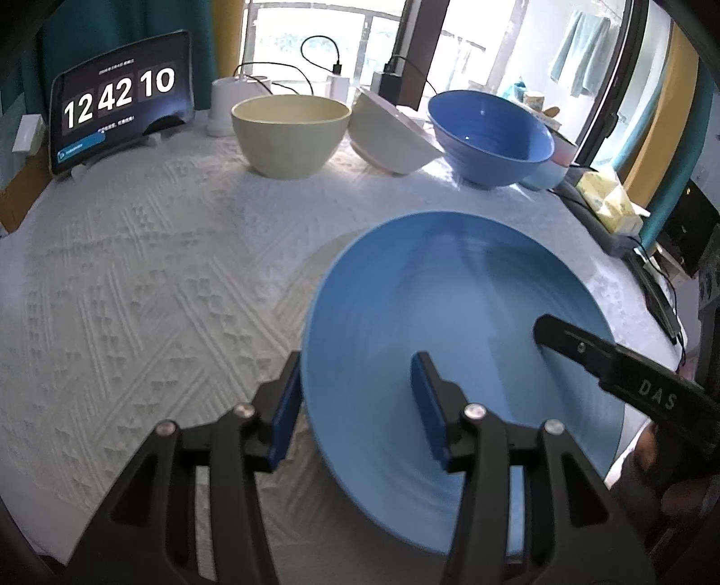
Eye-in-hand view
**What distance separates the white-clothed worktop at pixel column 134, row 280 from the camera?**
146 mm.

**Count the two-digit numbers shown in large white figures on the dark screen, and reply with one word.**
Three

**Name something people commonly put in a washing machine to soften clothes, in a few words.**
Fabric softener

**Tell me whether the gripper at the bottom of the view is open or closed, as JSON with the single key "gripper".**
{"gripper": "open"}

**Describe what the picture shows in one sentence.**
A large round blue dish is near black gripper fingers over a table with a white patterned cloth, with several bowls and a digital clock display near a bright window behind it.

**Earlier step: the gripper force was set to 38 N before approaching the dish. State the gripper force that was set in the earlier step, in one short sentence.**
The gripper force was set to 38 N.

